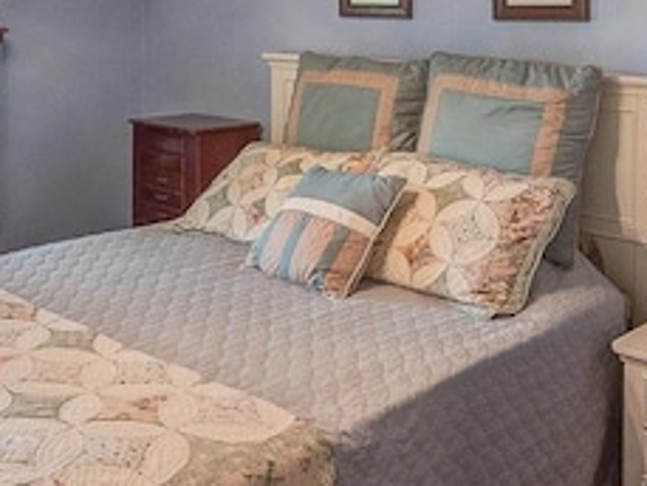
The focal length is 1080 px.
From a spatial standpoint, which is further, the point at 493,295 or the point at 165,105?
the point at 165,105

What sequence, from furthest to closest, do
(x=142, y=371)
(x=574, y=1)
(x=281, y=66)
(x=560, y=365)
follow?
(x=281, y=66) → (x=574, y=1) → (x=560, y=365) → (x=142, y=371)

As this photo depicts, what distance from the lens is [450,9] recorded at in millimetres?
3609

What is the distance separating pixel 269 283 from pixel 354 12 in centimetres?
136

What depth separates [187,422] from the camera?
6.42ft

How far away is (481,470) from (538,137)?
3.49 ft

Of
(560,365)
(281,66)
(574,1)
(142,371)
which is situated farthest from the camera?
(281,66)

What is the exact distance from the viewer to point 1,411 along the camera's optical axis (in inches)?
77.9

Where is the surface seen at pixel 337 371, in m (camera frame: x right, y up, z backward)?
(0.03, -0.27, -2.28)

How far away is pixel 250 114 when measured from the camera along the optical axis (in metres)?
4.36

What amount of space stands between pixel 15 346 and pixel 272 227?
0.93m

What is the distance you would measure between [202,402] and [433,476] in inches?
20.4

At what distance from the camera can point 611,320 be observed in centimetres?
291

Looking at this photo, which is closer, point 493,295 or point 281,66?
point 493,295

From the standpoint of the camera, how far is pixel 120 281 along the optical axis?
2.93 meters

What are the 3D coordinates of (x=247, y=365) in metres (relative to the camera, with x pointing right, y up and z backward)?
(-0.17, -0.26, -2.30)

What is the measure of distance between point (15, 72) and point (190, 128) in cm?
83

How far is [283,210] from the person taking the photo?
3.04m

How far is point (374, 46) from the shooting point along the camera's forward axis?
151 inches

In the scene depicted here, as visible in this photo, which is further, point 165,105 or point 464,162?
point 165,105

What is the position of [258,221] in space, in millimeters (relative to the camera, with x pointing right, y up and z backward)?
(-206, 65, -3342)

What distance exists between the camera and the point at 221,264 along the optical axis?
312 cm

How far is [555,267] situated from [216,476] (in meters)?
1.48
